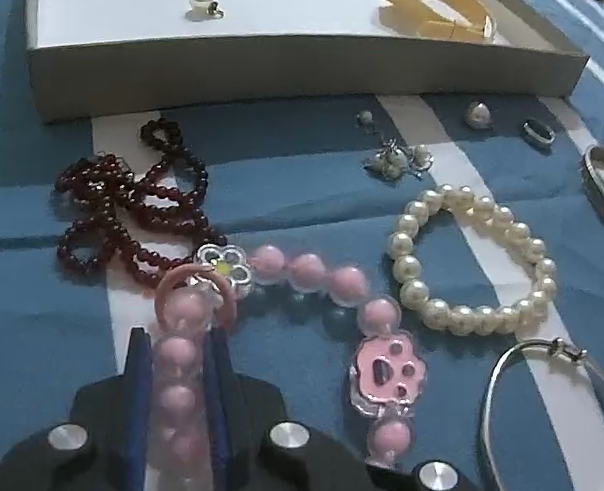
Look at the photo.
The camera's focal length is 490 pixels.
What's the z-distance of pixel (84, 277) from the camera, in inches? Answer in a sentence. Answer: Along the camera's viewing axis, pixel (84, 277) is 5.3 in out.
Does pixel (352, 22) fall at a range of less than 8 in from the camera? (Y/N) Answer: N
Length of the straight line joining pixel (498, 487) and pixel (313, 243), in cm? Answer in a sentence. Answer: The vector from pixel (498, 487) to pixel (313, 243) has a length of 9.9 cm.
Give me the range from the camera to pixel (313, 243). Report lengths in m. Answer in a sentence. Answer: The estimated depth of pixel (313, 243) from the camera is 0.163 m.
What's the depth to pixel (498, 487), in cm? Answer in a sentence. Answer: Pixel (498, 487) lies at roughly 12.4 cm from the camera.
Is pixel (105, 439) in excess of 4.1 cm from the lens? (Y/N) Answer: Y
